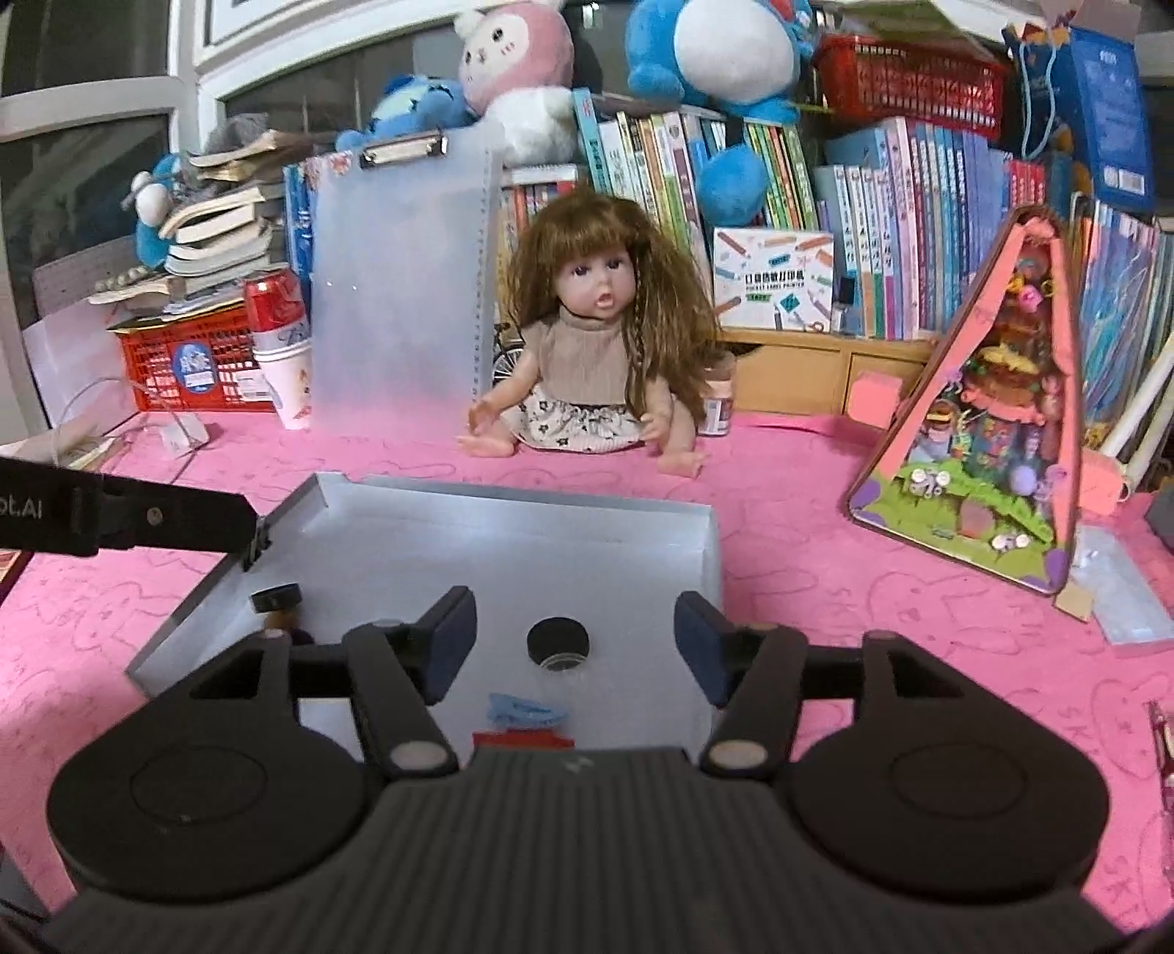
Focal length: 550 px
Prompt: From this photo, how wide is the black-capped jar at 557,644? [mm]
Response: To grasp the black-capped jar at 557,644, the gripper must open about 34 mm.

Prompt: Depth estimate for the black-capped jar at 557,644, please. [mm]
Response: In camera coordinates, the black-capped jar at 557,644 has a depth of 283 mm.

